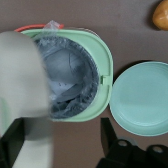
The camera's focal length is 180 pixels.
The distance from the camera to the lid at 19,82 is 6in.
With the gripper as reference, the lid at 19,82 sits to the left.
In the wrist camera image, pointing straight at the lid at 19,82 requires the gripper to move up.
